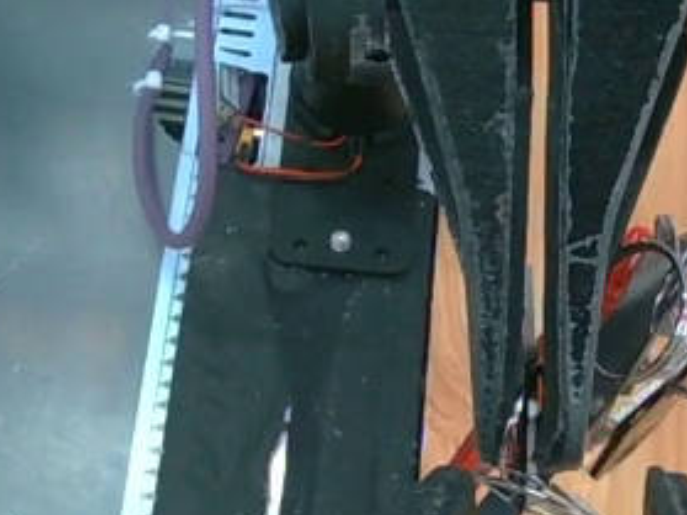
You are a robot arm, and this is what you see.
What's the depth of the surface at (259, 252) in this frame, in cm? Number only.
54.6

Depth-wise, which is further back, the surface at (508, 28) or the surface at (257, 417)?
surface at (257, 417)

depth of the surface at (333, 429)
Use cm. Number only.
51.0

Which one is more distant from the lens: the surface at (235, 459) or the surface at (555, 274)?
surface at (235, 459)

How far is the surface at (555, 274) from the surface at (333, 429), in cm? Number only.
38.1

What's the z-distance of the surface at (210, 94) from the camera, in cm? Number only.
58.1

Judging from the image, how far is the surface at (235, 459) from the surface at (210, 94), in cm? Number only.
19.3

Distance of the surface at (257, 417) relative to the surface at (259, 252), in cm? Number only.
8.5

